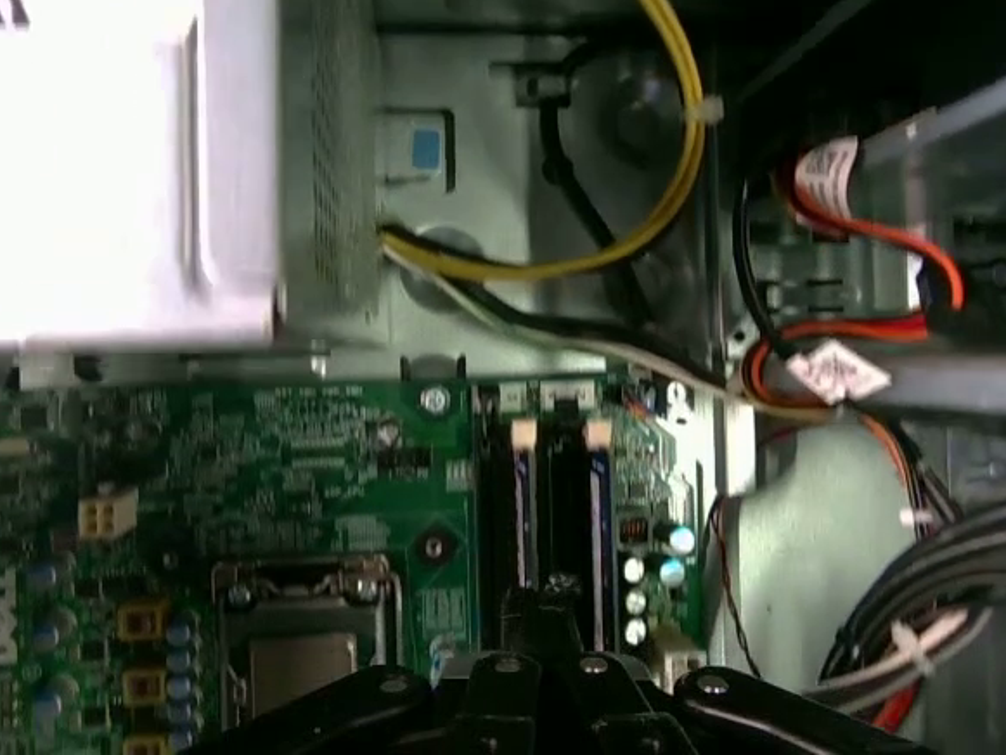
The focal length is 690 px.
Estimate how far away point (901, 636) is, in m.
0.161
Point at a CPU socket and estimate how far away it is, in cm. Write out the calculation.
Pixel: (302, 624)
Edges: (220, 646), (401, 630)
Apparent size = √((401 - 220)² + (646 - 630)²) = 182 px
Actual size ≈ 5.1 cm
Distance = focal length × actual size / apparent size = 690 × 5.1 / 182 = 19.3 cm
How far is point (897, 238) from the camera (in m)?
0.143
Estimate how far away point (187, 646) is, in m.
0.191
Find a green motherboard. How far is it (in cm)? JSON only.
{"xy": [175, 556], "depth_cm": 19.5}
